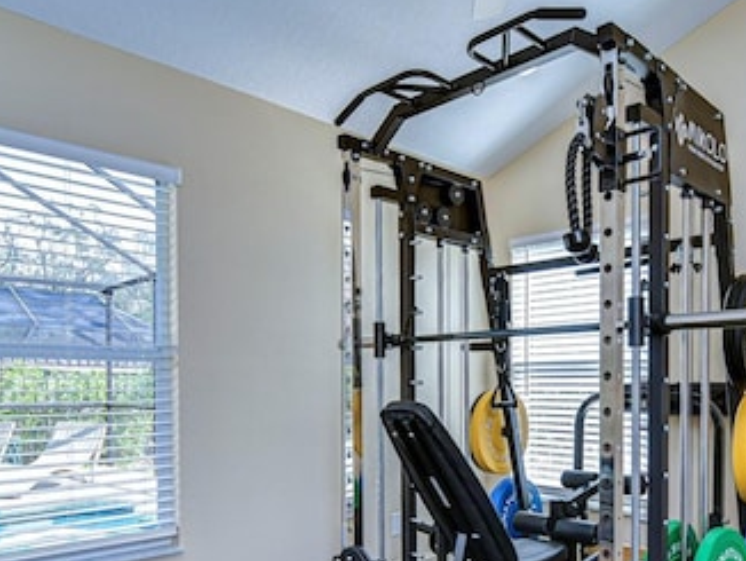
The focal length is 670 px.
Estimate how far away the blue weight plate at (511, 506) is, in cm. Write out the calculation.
Edge pixels: (537, 486), (503, 526)
True span ≈ 26.2 cm
Span in pixels = √((537 - 503)² + (526 - 486)²) = 52 px
Depth = focal length × true span / span in pixels = 670 × 26.2 / 52 = 337.6 cm
